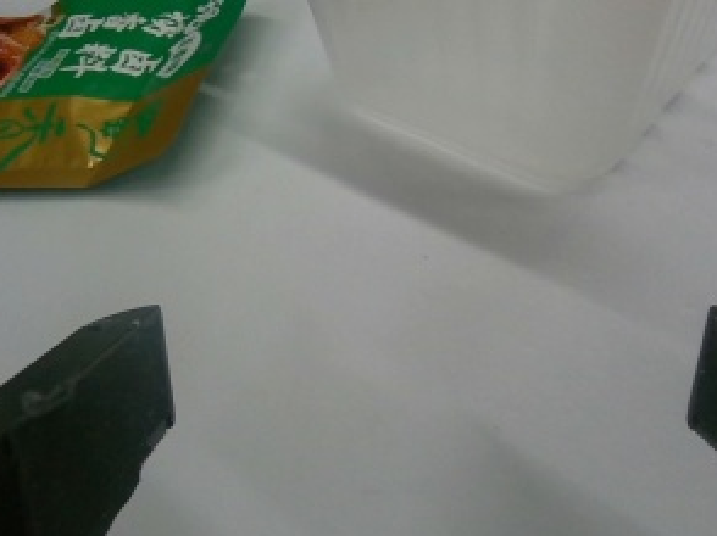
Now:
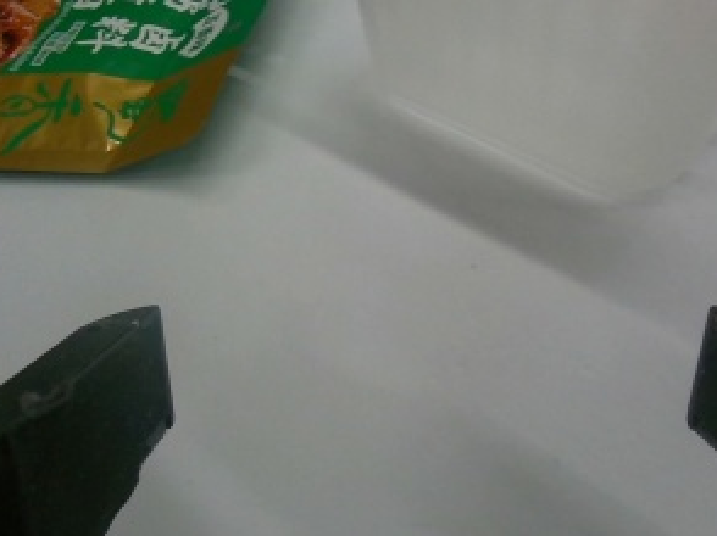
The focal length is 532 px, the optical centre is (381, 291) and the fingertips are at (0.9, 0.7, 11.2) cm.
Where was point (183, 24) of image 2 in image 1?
[160, 48]
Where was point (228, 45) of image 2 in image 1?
[199, 65]
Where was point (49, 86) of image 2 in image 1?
[36, 110]
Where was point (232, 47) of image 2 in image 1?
[203, 67]
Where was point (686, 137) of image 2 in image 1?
[610, 128]
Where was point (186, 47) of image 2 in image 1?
[162, 69]
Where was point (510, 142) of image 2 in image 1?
[461, 142]
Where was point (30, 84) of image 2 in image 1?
[18, 109]
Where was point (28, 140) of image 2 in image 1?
[16, 160]
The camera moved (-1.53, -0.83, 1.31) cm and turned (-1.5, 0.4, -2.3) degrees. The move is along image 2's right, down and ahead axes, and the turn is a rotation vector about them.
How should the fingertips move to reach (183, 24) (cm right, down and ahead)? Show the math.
In image 1: (160, 48)
Lens distortion: small
Corrected for the turn = (160, 48) rotated by (1.5, -0.4, 2.3) degrees = (163, 21)
Parallax in x = 163 − 183 = -20 px
Pixels from centre = 163 − 381 = -218 px
Depth = (focal length × move right − pixels from centre × move ahead) ÷ parallax = (532 × (-1.53) − (-218) × 1.31) ÷ (-20) = (-813.96 − (-285.58)) ÷ (-20) = -528.38 ÷ (-20) = 26.4 cm
Right of the camera ≈ -9.9 cm
Down from the camera ≈ -13.4 cm
From the fingertips = (right, down, depth) − fingertips = (-9.9, -13.4, 26.4) − (0.9, 0.7, 11.2) = (-10.8, -14.1, 15.2) cm
Between the fingers? no
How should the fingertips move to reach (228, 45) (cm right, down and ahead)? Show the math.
In image 1: (199, 65)
Lens distortion: small
Corrected for the turn = (199, 65) rotated by (1.5, -0.4, 2.3) degrees = (202, 40)
Parallax in x = 202 − 228 = -26 px
Pixels from centre = 202 − 381 = -179 px
Depth = (focal length × move right − pixels from centre × move ahead) ÷ parallax = (532 × (-1.53) − (-179) × 1.31) ÷ (-26) = (-813.96 − (-234.49)) ÷ (-26) = -579.47 ÷ (-26) = 22.3 cm
Right of the camera = (x − centre x) × depth ÷ focal length = (228 − 381) × 22.3 ÷ 532 = -6.4 cm
Down from the camera = (y − centre y) × depth ÷ focal length = (45 − 291) × 22.3 ÷ 532 = -10.3 cm
From the fingertips = (right, down, depth) − fingertips = (-6.4, -10.3, 22.3) − (0.9, 0.7, 11.2) = (-7.3, -11.0, 11.1) cm
Between the fingers? no
